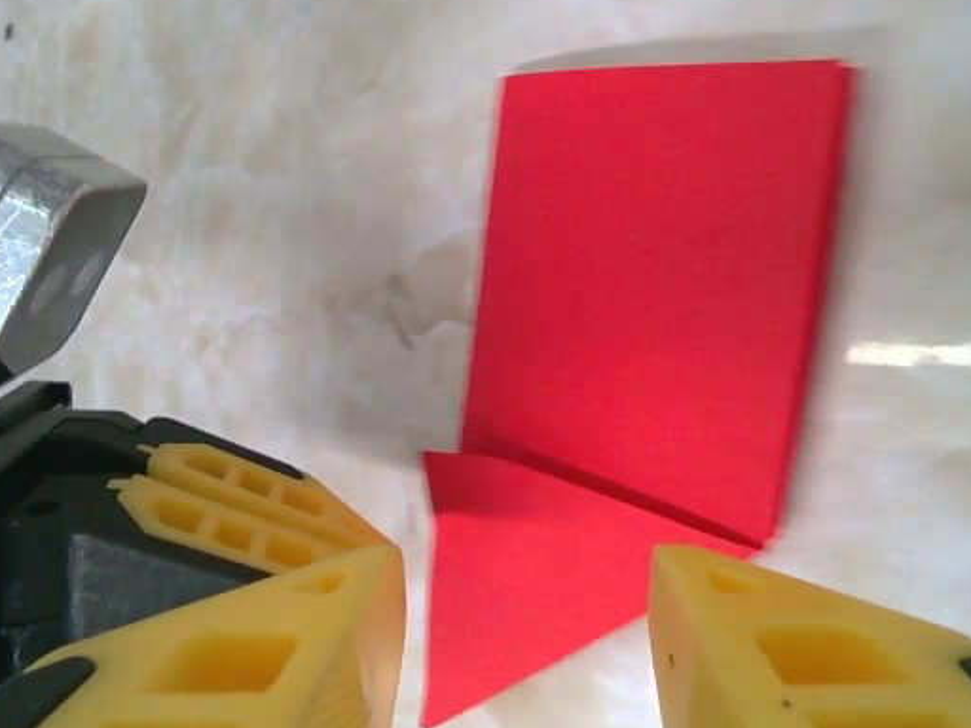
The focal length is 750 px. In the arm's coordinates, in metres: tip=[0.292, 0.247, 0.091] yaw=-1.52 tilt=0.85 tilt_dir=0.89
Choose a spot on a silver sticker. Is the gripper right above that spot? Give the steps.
Silver sticker: pixel (2, 241)
Where the gripper would land: (780, 490)
Gap right in the picture ≈ -0.073 m
Gap up in the picture ≈ 0.045 m
Picture right, in the arm's axes = (cos(yaw), sin(yaw)) = (cos(-1.52), sin(-1.52)) = (0.051, -0.999)
Picture up, in the arm's axes = (-sin(yaw), cos(yaw)) = (0.999, 0.051)
Move = gap right × picture right + gap up × picture up = -0.073 × (0.051, -0.999) + 0.045 × (0.999, 0.051) = (0.041, 0.075) m
Goal = tip + move = (0.292, 0.247) + (0.041, 0.075) = (0.333, 0.322) m
Length of the move = √(0.041² + 0.075²) = 0.085 m
Lined up (within 0.02 m)? 0.085 ≥ 0.02, so no
